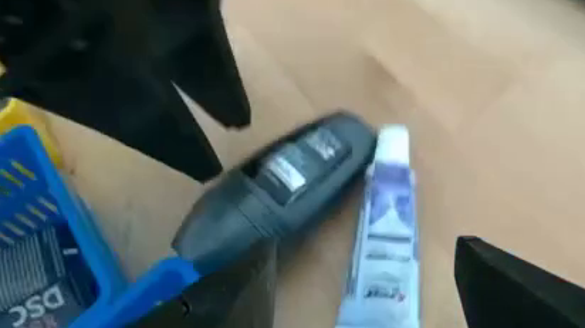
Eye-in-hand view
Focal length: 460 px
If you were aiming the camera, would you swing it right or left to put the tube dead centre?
right
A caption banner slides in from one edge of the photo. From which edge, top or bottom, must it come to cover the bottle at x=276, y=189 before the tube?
top
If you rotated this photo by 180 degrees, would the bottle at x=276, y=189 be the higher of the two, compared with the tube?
no
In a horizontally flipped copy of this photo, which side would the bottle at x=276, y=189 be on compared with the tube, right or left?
right
